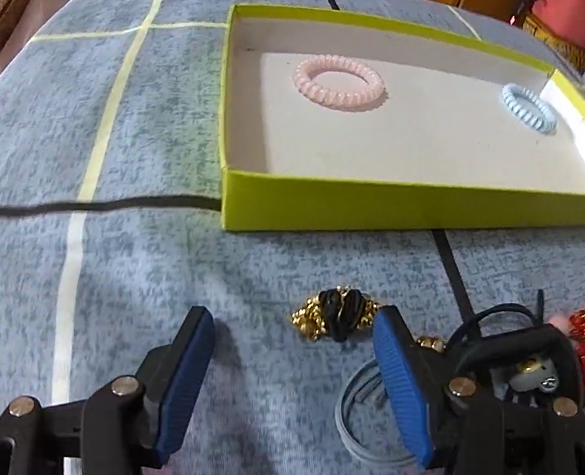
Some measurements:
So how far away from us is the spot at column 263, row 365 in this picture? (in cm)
Around 11.8 centimeters.

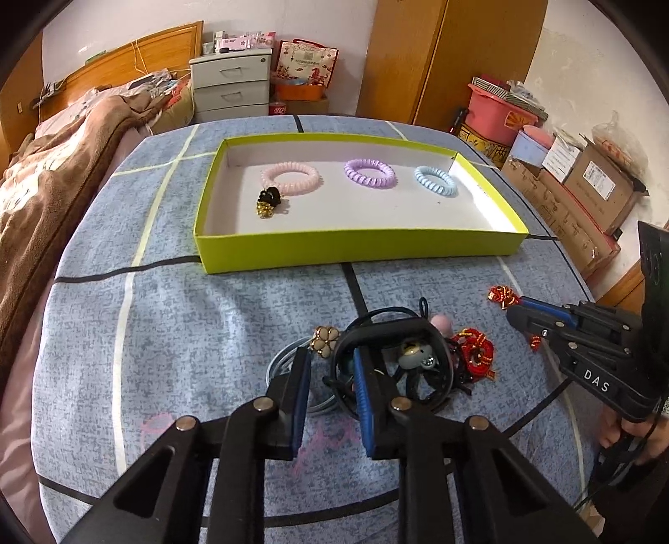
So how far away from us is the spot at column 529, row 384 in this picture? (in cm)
Around 13.6 centimeters.

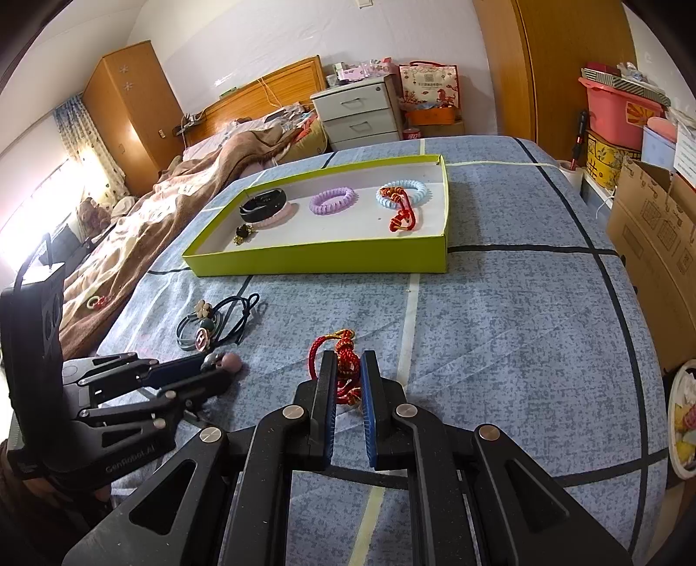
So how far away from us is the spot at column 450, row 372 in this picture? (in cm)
Around 13.3 centimeters.

